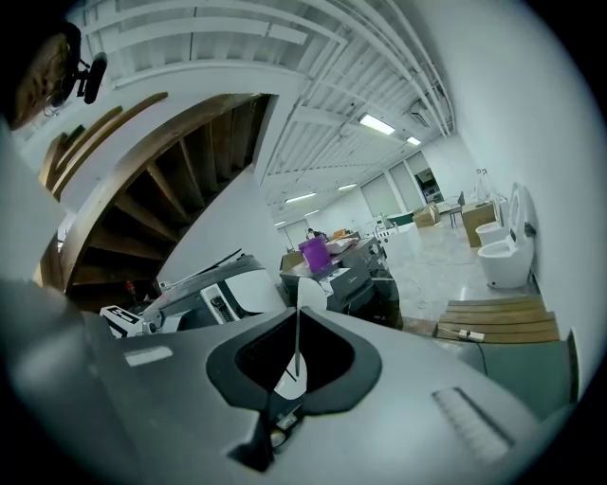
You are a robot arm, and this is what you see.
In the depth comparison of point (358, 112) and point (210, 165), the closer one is point (210, 165).
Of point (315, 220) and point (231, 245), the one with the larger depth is point (315, 220).
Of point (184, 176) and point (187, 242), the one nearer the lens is point (184, 176).
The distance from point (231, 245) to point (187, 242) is 0.58 meters.
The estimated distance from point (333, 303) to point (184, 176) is 1.50 meters.
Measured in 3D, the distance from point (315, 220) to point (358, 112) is 4.06 meters.
